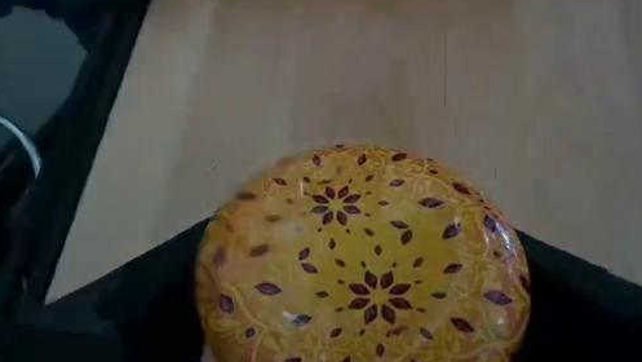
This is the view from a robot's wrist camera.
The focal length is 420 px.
i need the depth for the surface at (450, 36)
No need to be exact. Don't use digits. One hundred eighty millimetres
How far is the round orange tin at (362, 269) to the surface at (45, 173)? No need to be exact. Don't use digits. One hundred fifty-five millimetres
Depth to the surface at (45, 173), please. No need to be exact. Don't use digits. One hundred sixty-eight millimetres
depth of the round orange tin at (362, 269)
No need to be exact. Don't use digits. Seventy-two millimetres
the depth at the surface at (547, 250)? No need to be exact. Don't use digits. Eighty-six millimetres
What is the depth value of the surface at (424, 318)? No need to be exact. Don't use digits. Sixty-seven millimetres
